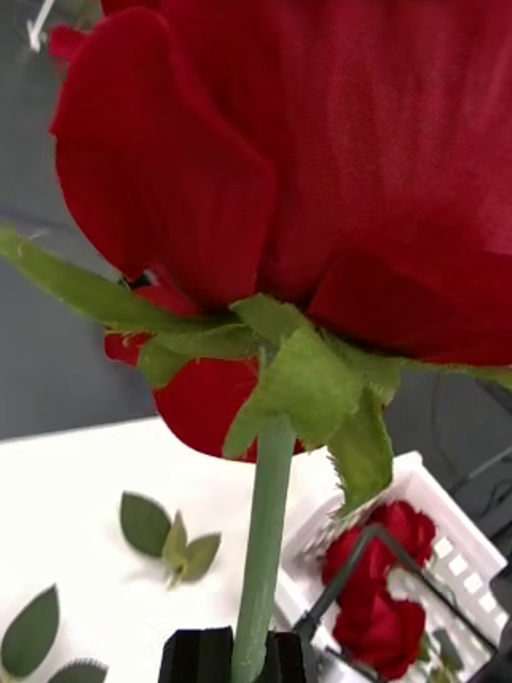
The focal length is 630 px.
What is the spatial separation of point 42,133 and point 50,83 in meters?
0.961

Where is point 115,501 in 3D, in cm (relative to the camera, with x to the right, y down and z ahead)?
(-13.3, 15.2, 59.0)

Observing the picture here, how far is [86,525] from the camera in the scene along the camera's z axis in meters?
0.548

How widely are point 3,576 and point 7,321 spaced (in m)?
1.596

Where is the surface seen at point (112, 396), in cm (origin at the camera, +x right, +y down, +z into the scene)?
(-45.4, 17.4, 197.2)

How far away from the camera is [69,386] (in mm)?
1886

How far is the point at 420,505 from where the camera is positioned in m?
0.770

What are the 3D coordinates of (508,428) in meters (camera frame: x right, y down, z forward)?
(1.693, 0.585, 4.236)

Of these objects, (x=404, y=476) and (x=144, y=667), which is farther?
(x=404, y=476)

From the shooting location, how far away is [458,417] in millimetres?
3828

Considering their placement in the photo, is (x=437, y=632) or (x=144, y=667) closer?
(x=144, y=667)

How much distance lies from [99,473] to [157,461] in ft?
0.257

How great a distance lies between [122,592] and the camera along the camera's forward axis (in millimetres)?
517

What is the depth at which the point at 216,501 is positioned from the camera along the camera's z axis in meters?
0.678

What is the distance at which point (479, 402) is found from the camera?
4.298 m

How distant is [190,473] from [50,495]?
0.592 ft

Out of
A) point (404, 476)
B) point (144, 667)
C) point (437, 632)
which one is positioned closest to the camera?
point (144, 667)

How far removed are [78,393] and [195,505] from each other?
1.319 m

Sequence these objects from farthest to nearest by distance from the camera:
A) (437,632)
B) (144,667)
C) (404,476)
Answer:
1. (404,476)
2. (437,632)
3. (144,667)

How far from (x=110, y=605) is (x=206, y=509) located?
17.5cm

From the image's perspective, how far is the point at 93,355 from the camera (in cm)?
207.7

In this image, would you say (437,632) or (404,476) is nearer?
(437,632)

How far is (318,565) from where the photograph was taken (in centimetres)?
67.8
